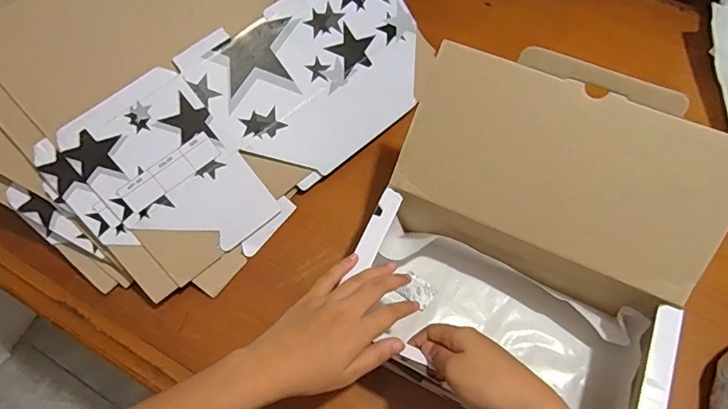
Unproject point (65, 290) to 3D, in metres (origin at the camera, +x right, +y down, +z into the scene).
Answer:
(-0.341, 0.098, 0.543)

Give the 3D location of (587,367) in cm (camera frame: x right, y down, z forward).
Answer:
(22.3, 16.3, 47.5)

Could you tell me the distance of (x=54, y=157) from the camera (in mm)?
481

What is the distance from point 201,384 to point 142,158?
26.3cm

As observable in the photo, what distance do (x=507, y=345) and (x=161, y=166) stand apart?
1.348 ft

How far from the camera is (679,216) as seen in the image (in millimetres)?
403

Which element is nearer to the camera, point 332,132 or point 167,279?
point 167,279

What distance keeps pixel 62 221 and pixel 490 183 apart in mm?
453

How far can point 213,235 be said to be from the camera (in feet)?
1.741

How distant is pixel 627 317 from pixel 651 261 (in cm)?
8.0

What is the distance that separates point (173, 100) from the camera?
50.8cm

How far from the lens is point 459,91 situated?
0.436 metres

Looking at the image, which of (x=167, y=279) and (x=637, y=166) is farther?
(x=167, y=279)

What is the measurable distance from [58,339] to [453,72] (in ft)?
4.133

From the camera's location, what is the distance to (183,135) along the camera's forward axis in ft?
1.683

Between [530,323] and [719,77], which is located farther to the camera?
[719,77]

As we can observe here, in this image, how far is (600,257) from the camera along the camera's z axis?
0.429m

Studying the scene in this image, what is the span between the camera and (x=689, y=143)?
389 millimetres

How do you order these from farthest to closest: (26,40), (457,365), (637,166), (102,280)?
(102,280), (26,40), (637,166), (457,365)

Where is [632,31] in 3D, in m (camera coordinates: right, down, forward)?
(0.369, -0.239, 0.654)

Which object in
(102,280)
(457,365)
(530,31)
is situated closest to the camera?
(457,365)

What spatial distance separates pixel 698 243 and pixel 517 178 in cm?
15.5

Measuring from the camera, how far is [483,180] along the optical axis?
0.447m
